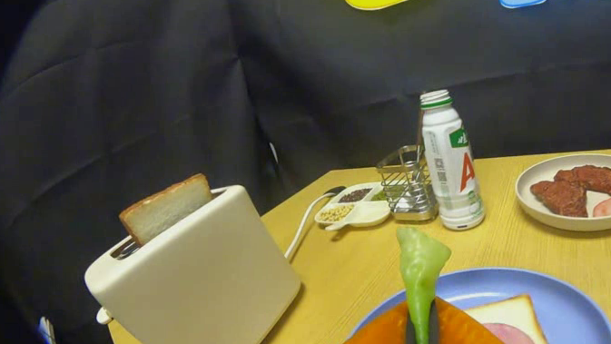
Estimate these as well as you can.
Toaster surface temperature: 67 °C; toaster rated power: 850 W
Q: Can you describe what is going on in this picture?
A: A table is set with breakfast things, including a toaster with a slice of bread sticking out, a bottle, a wire basket and plates of food. A gripper with orange parts is at the bottom, with a green leafy-looking piece in front of it. Dark fabric hangs behind the table.
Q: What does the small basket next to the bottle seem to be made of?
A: It seems to be made of metal wire.
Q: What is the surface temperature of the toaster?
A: 67 °C
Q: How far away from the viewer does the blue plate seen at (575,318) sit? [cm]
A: That's 13.0cm.
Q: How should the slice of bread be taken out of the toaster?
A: Grip it gently and lift it straight out along the slot.
